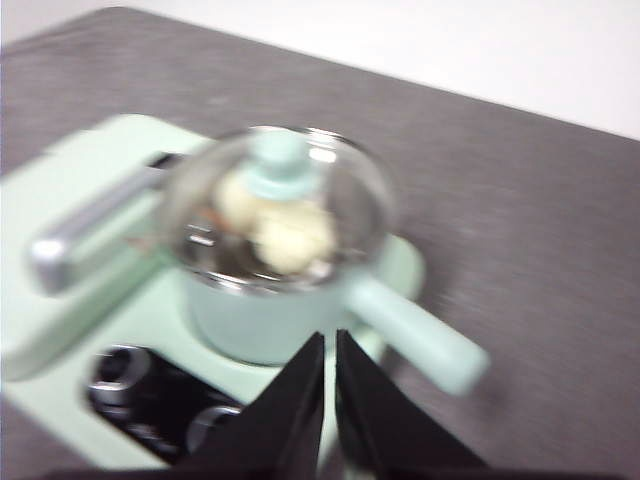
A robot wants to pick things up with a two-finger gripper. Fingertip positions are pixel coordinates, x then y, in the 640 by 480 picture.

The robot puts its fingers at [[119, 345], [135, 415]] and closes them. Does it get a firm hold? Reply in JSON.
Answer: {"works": true}

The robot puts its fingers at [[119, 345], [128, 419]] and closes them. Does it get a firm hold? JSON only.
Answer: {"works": true}

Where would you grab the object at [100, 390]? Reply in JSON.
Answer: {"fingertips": [[114, 331], [139, 435]]}

